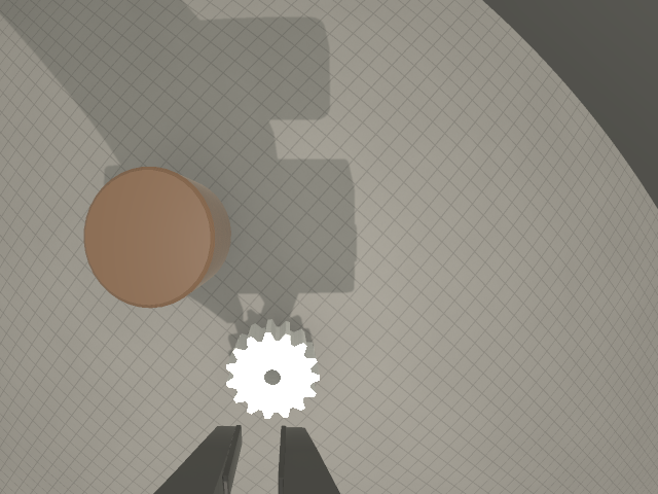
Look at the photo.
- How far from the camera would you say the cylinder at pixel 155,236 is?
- ~13.9 centimetres
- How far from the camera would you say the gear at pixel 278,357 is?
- ~16.8 centimetres
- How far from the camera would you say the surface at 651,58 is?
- ~38.4 centimetres
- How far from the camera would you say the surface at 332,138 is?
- ~18.8 centimetres
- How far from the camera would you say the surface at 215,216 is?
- ~14.9 centimetres
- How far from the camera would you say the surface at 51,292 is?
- ~17.8 centimetres
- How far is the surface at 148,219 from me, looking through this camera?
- ~13.8 centimetres
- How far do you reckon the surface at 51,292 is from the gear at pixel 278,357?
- ~12.1 centimetres
